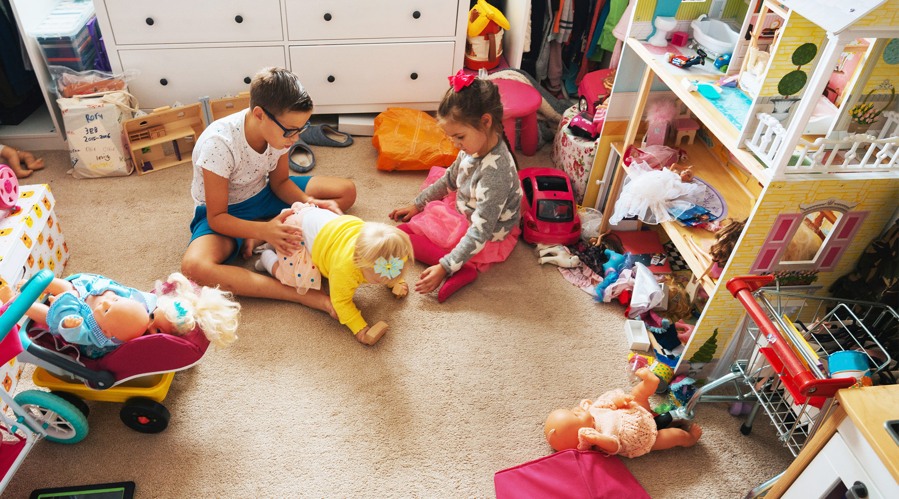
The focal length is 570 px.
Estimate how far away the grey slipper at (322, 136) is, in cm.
285.7
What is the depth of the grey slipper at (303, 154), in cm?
271.3
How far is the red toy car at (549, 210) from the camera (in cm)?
229.3
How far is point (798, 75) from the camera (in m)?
1.365
